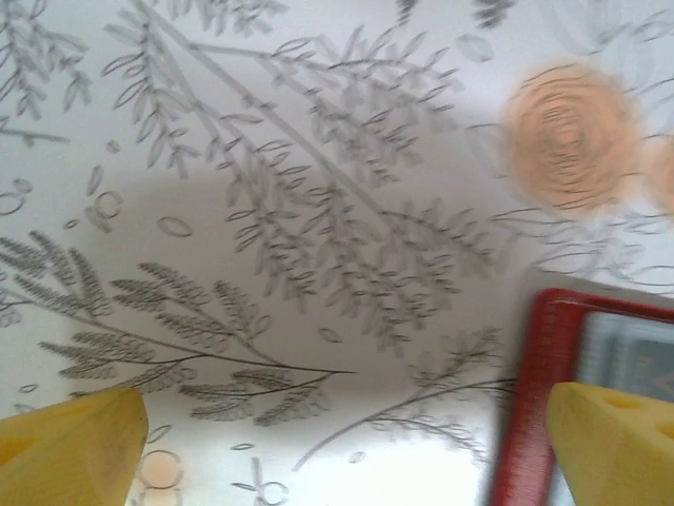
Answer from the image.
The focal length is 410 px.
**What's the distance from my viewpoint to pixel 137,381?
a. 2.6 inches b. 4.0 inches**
b.

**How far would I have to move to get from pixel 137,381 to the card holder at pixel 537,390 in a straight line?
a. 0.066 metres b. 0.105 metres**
b.

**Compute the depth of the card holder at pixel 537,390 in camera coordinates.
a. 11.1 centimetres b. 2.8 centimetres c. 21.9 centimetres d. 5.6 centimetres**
a.

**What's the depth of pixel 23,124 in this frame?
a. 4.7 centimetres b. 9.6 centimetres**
b.

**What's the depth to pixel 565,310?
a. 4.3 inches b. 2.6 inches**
a.

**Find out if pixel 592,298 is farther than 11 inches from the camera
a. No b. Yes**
a.

